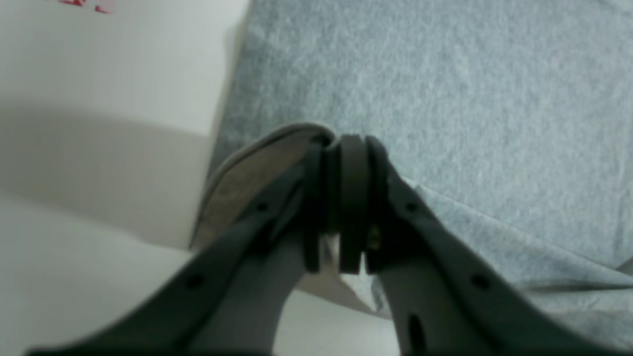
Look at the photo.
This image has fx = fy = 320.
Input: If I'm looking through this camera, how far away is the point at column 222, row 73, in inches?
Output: 8.3
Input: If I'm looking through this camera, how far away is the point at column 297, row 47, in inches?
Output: 8.8
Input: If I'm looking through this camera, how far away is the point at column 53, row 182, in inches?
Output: 7.4
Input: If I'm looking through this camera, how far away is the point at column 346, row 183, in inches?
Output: 3.7
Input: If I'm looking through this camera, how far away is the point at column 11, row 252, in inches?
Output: 7.2
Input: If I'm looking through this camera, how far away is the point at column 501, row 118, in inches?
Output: 10.0
